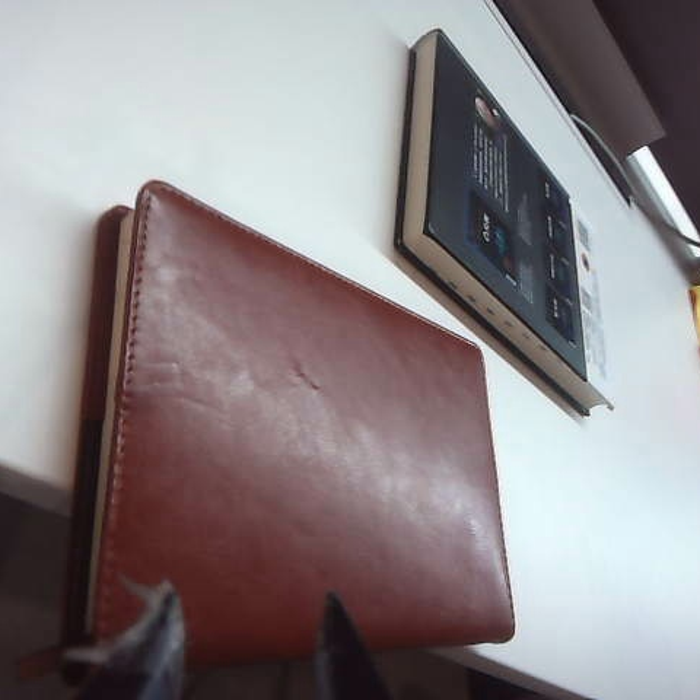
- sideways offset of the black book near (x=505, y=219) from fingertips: Right 13.1 cm.
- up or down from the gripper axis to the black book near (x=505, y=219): Down.
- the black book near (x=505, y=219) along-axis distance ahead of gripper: 35.6 cm.
